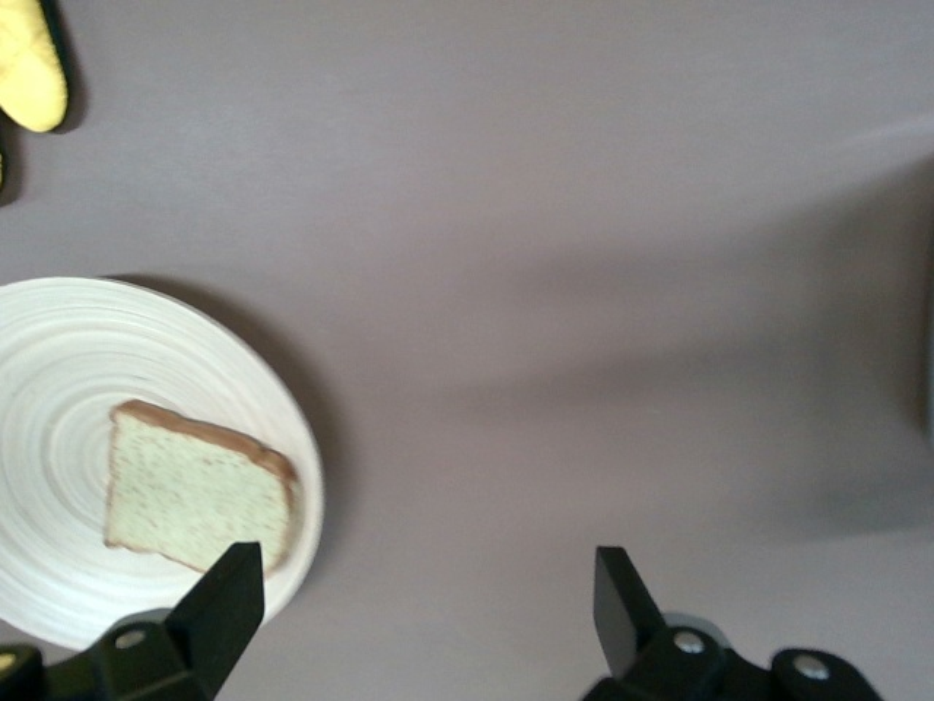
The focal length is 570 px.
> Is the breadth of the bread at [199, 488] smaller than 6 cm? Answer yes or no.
no
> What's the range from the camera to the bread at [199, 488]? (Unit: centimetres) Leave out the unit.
41
